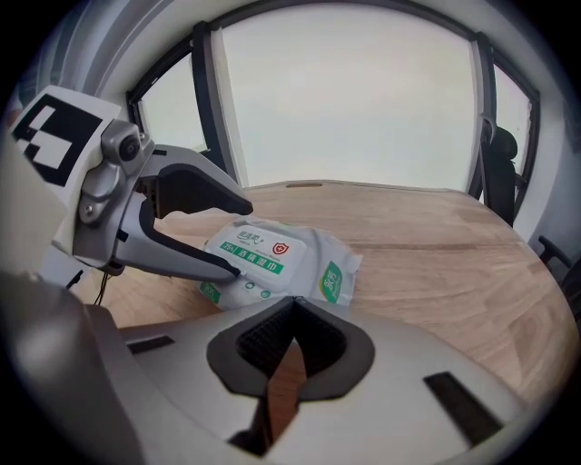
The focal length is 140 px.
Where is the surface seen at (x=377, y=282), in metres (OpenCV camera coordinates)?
(0.093, 0.057, 0.135)

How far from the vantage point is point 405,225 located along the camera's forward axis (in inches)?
8.27

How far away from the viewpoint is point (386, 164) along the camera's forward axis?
0.655 m

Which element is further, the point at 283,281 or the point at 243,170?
the point at 243,170

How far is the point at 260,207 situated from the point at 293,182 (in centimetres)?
21.7

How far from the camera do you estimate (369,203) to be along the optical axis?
0.952 ft

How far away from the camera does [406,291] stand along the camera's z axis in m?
0.119

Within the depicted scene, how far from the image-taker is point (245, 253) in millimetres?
133

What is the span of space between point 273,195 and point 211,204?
266 mm

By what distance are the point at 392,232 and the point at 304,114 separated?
0.725m

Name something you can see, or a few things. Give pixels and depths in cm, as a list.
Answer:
- pack (281, 259): 12.7 cm

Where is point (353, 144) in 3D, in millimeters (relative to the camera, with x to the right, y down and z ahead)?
(318, -467, 633)

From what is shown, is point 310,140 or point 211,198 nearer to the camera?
point 211,198

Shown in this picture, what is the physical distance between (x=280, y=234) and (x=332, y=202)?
0.203 metres

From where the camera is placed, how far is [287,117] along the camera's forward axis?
23.77 inches

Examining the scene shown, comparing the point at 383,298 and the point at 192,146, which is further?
the point at 192,146

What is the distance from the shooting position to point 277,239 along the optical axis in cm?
14.9

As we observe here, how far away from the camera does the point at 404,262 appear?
0.490 ft
